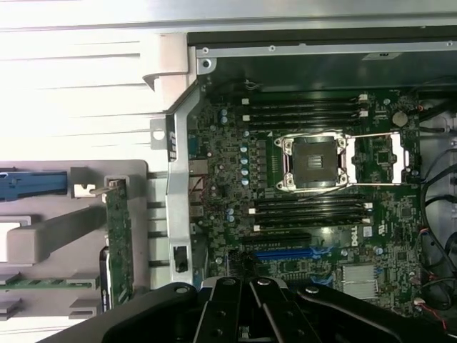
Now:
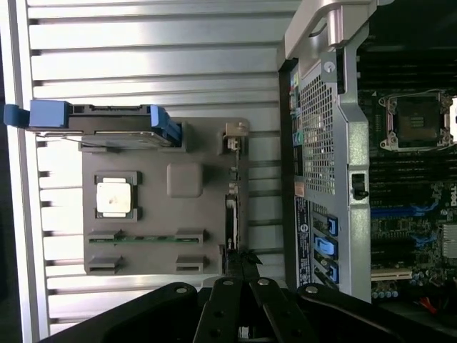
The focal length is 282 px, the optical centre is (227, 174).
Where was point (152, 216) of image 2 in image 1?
[51, 258]
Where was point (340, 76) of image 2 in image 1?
[173, 141]
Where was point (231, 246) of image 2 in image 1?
[106, 298]
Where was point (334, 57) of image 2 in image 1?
[163, 124]
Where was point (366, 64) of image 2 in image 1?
[261, 105]
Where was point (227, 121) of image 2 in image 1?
[124, 163]
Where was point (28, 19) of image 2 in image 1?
out of view
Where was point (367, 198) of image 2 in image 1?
[190, 269]
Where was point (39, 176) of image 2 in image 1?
out of view
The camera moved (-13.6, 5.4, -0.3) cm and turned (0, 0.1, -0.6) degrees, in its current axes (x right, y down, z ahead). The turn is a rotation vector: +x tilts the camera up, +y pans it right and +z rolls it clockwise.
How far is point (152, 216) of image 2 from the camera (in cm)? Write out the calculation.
Same point in image 1: (51, 258)
Lens distortion: small
Corrected for the turn = (51, 258) rotated by (0, -0.1, 0.6) degrees = (49, 256)
Disparity in x = 49 - 152 = -103 px
Pixels from centre = 49 - 227 = -178 px
Depth = (focal length * move right - pixels from centre * move ahead) / disparity = (282 * (-13.6) - (-178) * (-0.3)) / (-103) = (-3835.2 - 53.4) / (-103) = -3888.6 / (-103) = 37.8 cm
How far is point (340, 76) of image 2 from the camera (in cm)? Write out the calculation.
Same point in image 1: (173, 141)
Lens distortion: small
Corrected for the turn = (173, 141) rotated by (0, -0.1, 0.6) degrees = (173, 140)
Disparity in x = 173 - 340 = -167 px
Pixels from centre = 173 - 227 = -54 px
Depth = (focal length * move right - pixels from centre * move ahead) / disparity = (282 * (-13.6) - (-54) * (-0.3)) / (-167) = (-3835.2 - 16.2) / (-167) = -3851.4 / (-167) = 23.1 cm
